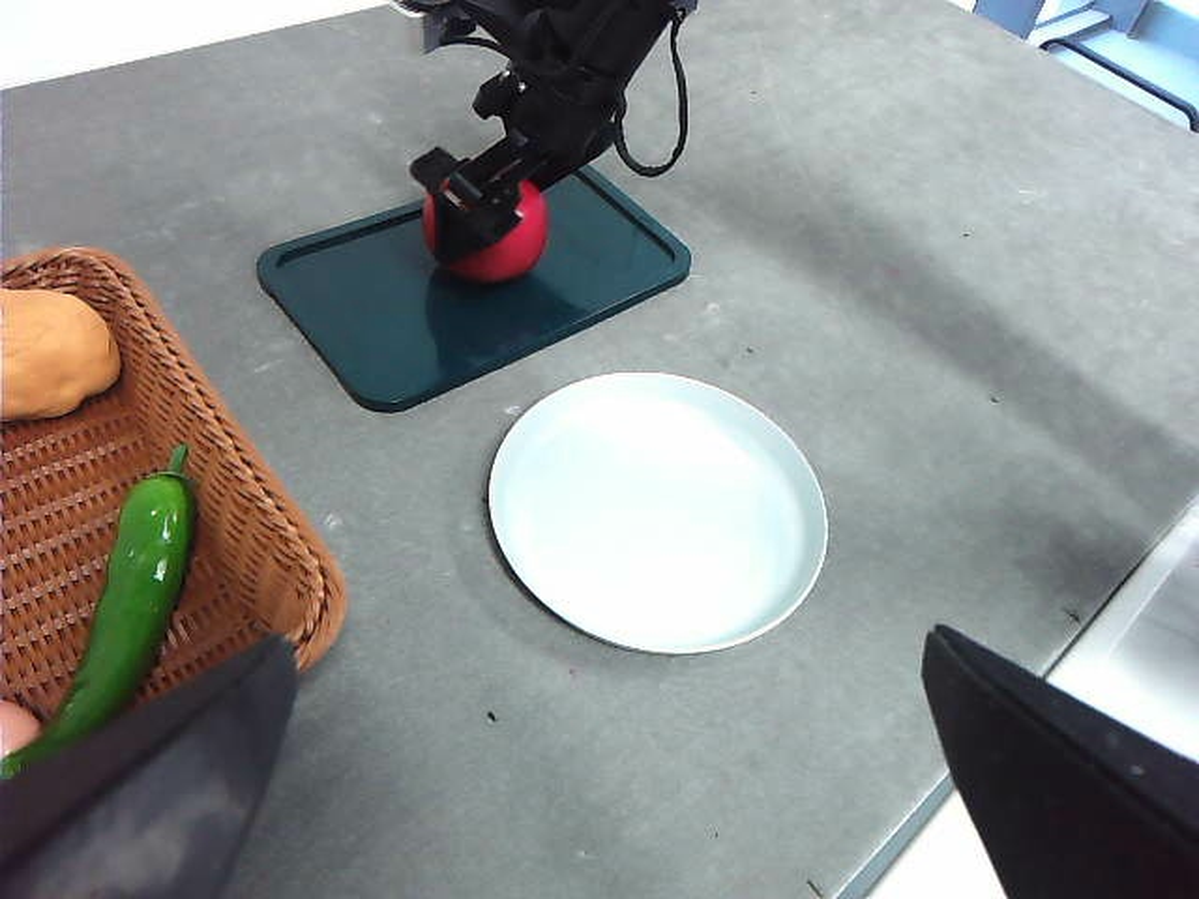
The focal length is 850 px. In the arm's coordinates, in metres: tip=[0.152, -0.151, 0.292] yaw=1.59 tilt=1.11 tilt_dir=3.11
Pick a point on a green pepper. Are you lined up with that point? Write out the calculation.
Green pepper: at (130, 589)
Where the gripper would land if lowered straight down: below the image
Gap right in the image ≈ -0.189 m
Gap up in the image ≈ 0.148 m
Image right, in the arm's axes = (cos(yaw), sin(yaw)) = (cos(1.59), sin(1.59)) = (-0.019, 1.000)
Image up, in the arm's axes = (-sin(yaw), cos(yaw)) = (-1.000, -0.019)
Move = gap right × image right + gap up × image up = -0.189 × (-0.019, 1.000) + 0.148 × (-1.000, -0.019) = (-0.144, -0.192) m
Target = tip + move = (0.152, -0.151) + (-0.144, -0.192) = (0.008, -0.343) m
Distance to move = √((-0.144)² + (-0.192)²) = 0.240 m
Lined up (within 0.02 m)? 0.240 ≥ 0.02, so no
